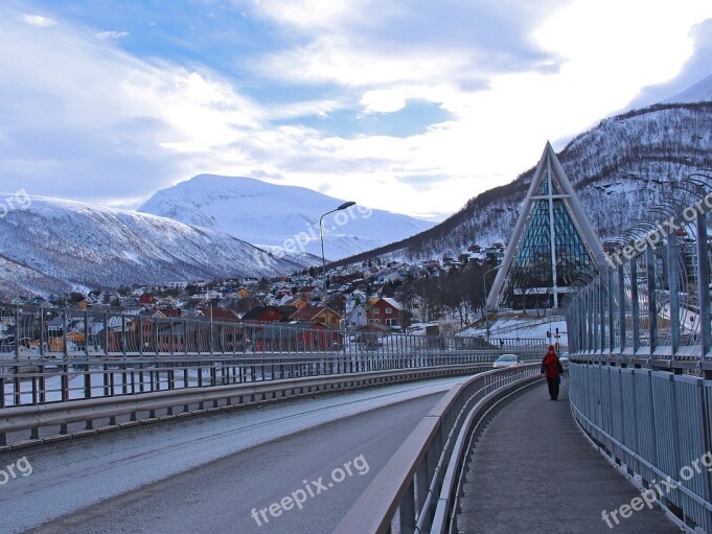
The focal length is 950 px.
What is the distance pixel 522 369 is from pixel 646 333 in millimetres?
27563

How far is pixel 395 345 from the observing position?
178 ft

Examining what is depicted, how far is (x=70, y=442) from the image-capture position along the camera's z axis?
15.9m

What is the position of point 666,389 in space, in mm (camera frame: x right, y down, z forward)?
(2804, 1105, 8620)

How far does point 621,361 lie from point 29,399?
15.0 m

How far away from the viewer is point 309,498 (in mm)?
10177

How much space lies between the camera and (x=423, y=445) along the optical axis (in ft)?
20.7

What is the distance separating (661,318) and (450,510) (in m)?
3.13

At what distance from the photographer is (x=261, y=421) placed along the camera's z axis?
2078cm

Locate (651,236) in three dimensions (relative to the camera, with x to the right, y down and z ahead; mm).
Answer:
(2967, -304, 9566)

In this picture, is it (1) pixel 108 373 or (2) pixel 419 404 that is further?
(2) pixel 419 404

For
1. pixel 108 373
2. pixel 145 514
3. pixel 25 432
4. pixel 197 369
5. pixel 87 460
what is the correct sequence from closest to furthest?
pixel 145 514, pixel 87 460, pixel 25 432, pixel 108 373, pixel 197 369

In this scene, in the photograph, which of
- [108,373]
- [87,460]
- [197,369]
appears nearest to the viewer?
[87,460]

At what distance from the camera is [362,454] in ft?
47.2

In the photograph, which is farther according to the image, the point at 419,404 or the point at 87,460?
the point at 419,404

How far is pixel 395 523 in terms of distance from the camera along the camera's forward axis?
312 inches

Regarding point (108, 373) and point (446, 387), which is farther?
point (446, 387)

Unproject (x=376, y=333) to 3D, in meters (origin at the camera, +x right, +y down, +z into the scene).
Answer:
(1.14, 3.67, 51.92)

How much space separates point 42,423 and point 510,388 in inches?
694

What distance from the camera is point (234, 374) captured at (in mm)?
29557

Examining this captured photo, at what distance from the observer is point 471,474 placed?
1241 centimetres

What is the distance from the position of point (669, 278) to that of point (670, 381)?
0.96m

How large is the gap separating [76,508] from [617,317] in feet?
24.2
